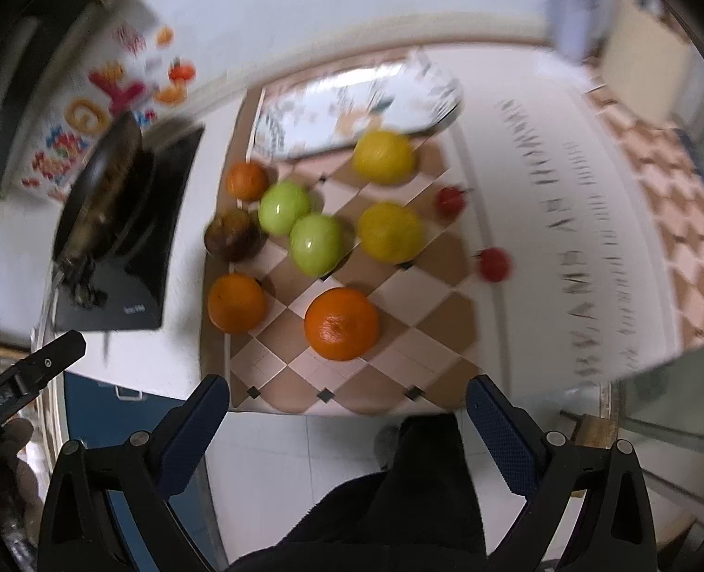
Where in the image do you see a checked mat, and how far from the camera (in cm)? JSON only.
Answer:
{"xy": [349, 374], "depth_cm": 26.0}

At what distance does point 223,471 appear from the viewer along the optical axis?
1.100 meters

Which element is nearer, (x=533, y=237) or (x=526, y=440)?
(x=526, y=440)

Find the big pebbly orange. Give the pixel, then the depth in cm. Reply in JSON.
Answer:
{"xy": [342, 323], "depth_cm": 23.2}

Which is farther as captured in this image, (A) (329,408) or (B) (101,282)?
(B) (101,282)

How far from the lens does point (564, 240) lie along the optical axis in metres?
0.234

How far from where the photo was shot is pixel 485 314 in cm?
24.1

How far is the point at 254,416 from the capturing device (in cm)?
111.8

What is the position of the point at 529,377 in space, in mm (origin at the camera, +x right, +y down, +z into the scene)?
(161, 81, 214)

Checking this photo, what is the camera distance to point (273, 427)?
107.9cm

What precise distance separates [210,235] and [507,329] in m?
0.317

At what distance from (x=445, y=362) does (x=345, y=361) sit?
9.4 cm

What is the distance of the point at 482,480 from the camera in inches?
31.03

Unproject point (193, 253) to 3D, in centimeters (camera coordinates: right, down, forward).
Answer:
(-22.6, -4.8, 36.4)

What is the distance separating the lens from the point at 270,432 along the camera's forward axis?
1078mm

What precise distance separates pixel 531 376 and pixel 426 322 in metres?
0.114

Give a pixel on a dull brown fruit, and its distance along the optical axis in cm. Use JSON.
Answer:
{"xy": [231, 233], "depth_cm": 28.2}

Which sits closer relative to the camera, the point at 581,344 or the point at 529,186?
the point at 581,344

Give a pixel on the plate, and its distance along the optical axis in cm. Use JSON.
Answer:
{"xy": [349, 100], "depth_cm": 35.4}

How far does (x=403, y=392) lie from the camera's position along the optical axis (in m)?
0.242

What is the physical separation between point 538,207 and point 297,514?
1361mm
